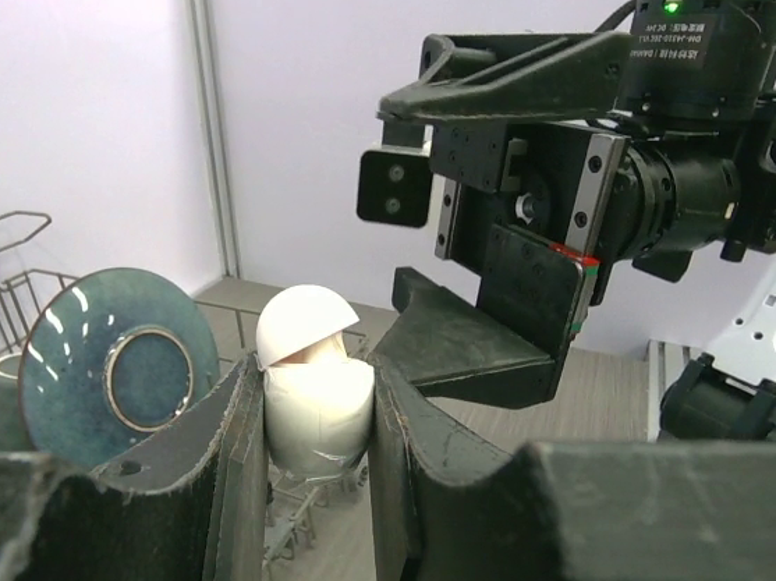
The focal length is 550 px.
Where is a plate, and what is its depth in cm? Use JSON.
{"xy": [121, 353], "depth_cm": 46.8}
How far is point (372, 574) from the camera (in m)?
0.459
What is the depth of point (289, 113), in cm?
88.2
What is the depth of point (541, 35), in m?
0.183
